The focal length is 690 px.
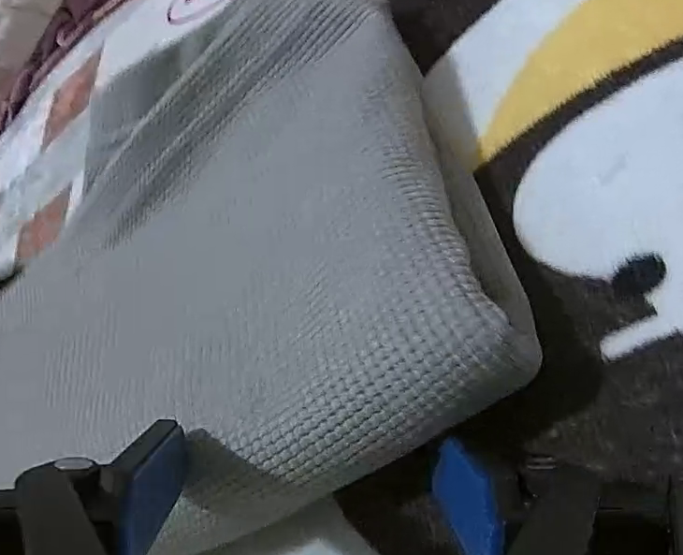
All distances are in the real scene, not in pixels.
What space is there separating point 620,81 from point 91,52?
16.04 inches

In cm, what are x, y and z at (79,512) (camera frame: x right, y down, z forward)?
(-3.2, 2.9, 7.9)

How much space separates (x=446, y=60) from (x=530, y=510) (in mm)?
162

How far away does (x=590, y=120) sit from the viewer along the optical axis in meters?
0.169

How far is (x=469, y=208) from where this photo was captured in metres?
0.170

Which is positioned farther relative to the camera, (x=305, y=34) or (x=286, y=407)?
(x=305, y=34)

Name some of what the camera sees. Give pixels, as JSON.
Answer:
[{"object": "grey waffle-knit garment", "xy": [277, 228]}]

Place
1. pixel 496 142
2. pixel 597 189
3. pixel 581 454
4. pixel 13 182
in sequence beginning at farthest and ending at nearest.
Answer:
pixel 13 182, pixel 496 142, pixel 597 189, pixel 581 454

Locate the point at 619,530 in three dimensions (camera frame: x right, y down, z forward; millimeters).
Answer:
(38, 34, 85)

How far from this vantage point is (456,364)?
0.123 meters

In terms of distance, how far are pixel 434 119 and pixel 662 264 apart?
0.087m

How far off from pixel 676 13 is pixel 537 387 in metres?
0.105

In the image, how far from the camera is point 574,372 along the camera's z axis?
148 millimetres

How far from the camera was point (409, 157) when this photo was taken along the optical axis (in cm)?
15.8

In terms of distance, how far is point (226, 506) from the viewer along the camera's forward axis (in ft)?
0.467

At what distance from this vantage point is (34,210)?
0.419 meters

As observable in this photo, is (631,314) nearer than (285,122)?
Yes

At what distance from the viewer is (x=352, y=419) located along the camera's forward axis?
0.440 feet
